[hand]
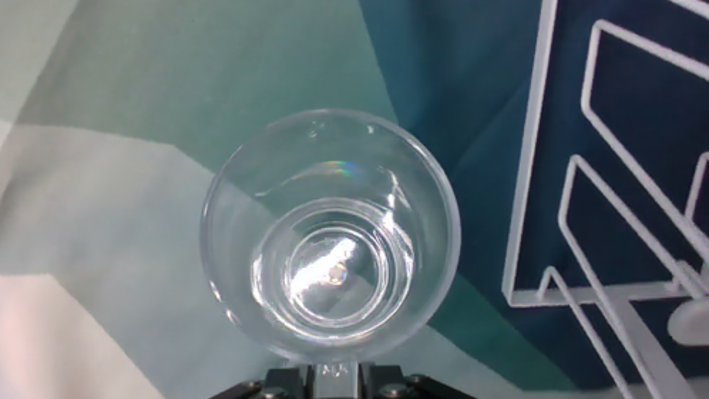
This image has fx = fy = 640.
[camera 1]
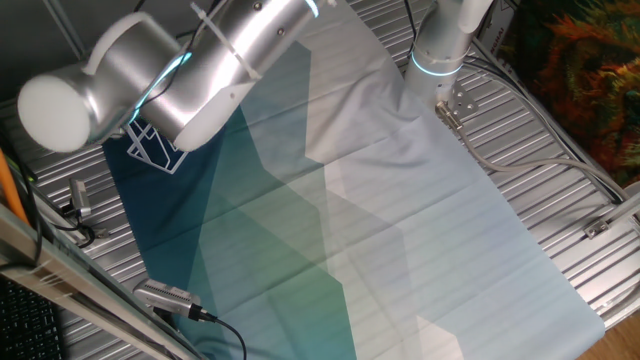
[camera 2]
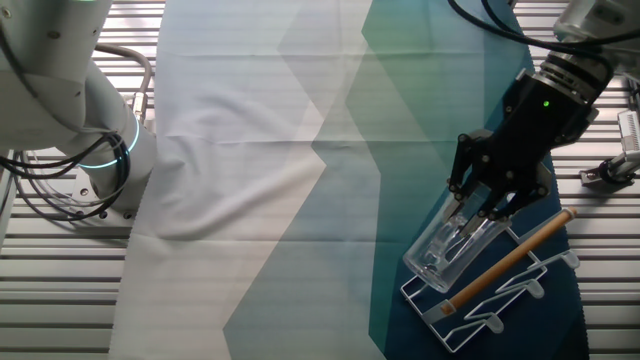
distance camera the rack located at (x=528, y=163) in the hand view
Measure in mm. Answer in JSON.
{"answer_mm": 363}
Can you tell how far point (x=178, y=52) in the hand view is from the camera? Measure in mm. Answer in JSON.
{"answer_mm": 314}
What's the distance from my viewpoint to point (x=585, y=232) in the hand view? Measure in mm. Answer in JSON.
{"answer_mm": 390}
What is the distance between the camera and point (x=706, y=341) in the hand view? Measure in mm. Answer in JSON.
{"answer_mm": 220}
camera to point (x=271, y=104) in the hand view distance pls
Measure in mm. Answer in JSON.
{"answer_mm": 332}
